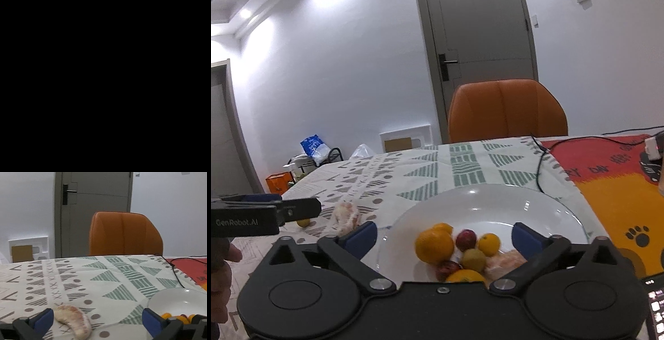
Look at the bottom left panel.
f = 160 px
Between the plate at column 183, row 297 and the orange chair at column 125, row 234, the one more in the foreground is the plate.
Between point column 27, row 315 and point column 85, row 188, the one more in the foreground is point column 27, row 315.
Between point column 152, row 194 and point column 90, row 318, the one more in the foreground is point column 90, row 318.
